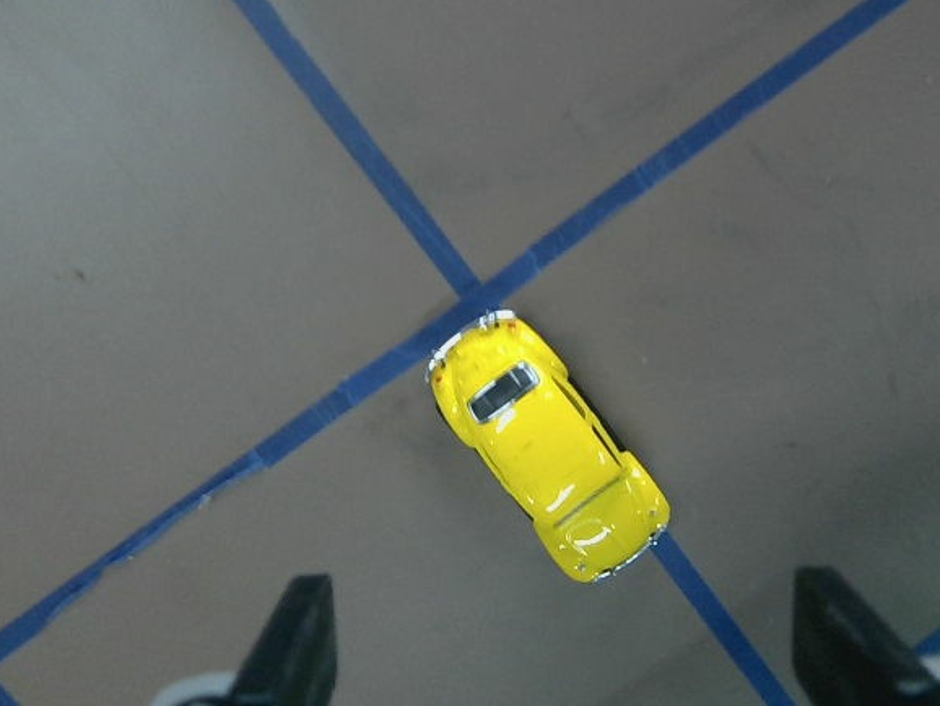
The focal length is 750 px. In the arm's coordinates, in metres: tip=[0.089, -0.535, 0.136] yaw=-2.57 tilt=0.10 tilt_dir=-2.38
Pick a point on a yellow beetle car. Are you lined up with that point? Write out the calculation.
Yellow beetle car: pixel (508, 397)
Where the gripper would land: (510, 465)
Offset right in the picture ≈ 0.001 m
Offset up in the picture ≈ 0.023 m
Picture right, in the arm's axes = (cos(yaw), sin(yaw)) = (cos(-2.57), sin(-2.57)) = (-0.841, -0.541)
Picture up, in the arm's axes = (-sin(yaw), cos(yaw)) = (0.541, -0.841)
Move = offset right × picture right + offset up × picture up = 0.001 × (-0.841, -0.541) + 0.023 × (0.541, -0.841) = (0.012, -0.020) m
Goal = tip + move = (0.089, -0.535) + (0.012, -0.020) = (0.101, -0.555) m
Length of the move = √(0.012² + (-0.020)²) = 0.023 m
Lined up (within 0.02 m)? 0.023 ≥ 0.02, so no
